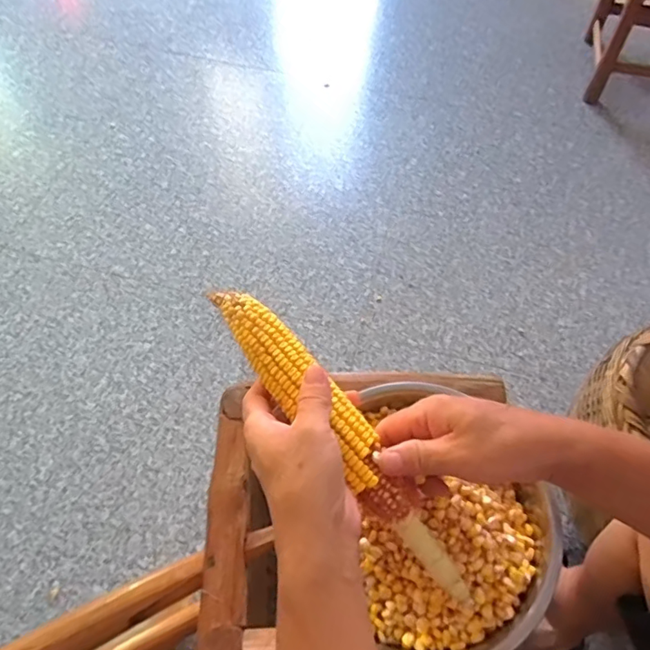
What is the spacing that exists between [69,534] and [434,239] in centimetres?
87.6

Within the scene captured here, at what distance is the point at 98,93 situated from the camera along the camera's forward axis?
1.291 m

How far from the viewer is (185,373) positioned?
92.4 centimetres

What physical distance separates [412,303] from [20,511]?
2.520 feet

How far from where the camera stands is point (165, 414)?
881 mm

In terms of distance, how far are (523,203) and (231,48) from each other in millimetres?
903

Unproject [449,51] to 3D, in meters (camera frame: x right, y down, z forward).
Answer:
(0.356, -0.779, 1.444)

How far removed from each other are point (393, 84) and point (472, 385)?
108.3cm

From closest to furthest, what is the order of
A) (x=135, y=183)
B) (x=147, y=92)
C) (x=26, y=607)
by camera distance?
(x=26, y=607)
(x=135, y=183)
(x=147, y=92)

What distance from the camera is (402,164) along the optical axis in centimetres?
122.0

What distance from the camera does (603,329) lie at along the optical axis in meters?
1.004

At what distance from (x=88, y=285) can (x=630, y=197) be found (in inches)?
47.58

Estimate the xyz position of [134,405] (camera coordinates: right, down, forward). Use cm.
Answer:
(-33.4, 14.2, 88.7)

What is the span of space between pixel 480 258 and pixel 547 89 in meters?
0.641

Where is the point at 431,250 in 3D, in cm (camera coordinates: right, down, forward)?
(23.0, -16.0, 109.1)

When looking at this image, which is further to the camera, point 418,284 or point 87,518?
point 418,284

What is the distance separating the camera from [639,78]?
50.63 inches

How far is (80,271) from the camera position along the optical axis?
1.024 meters

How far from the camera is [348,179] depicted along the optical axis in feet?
3.913

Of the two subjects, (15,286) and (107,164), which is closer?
(15,286)

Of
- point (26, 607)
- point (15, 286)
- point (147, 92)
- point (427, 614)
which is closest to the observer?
point (427, 614)

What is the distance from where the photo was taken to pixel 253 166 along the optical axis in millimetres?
1198

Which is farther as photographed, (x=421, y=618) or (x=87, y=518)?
(x=87, y=518)
